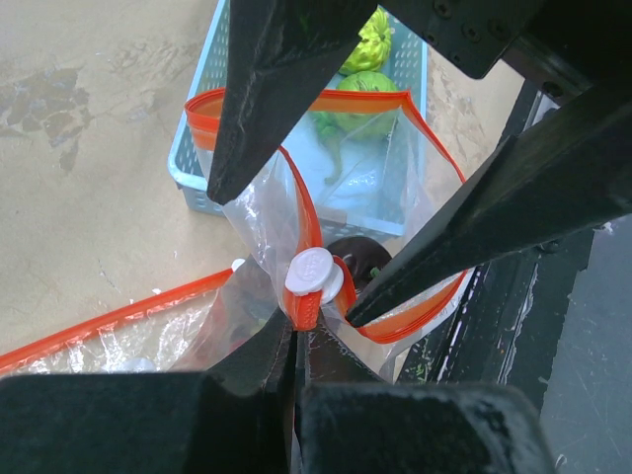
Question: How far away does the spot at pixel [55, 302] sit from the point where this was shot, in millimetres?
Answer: Measured from the camera, the spot at pixel [55, 302] is 312 mm away.

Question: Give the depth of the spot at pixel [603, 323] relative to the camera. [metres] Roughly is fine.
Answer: From the lens, the spot at pixel [603, 323] is about 0.43 m away.

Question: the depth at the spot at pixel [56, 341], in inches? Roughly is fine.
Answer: The camera sees the spot at pixel [56, 341] at a depth of 12 in.

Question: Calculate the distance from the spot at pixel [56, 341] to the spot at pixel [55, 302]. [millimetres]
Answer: The distance from the spot at pixel [56, 341] to the spot at pixel [55, 302] is 32 mm.

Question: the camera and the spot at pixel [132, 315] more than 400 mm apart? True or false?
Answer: False.

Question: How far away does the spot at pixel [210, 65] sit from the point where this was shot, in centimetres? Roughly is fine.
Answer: The distance between the lens and the spot at pixel [210, 65] is 35 cm.

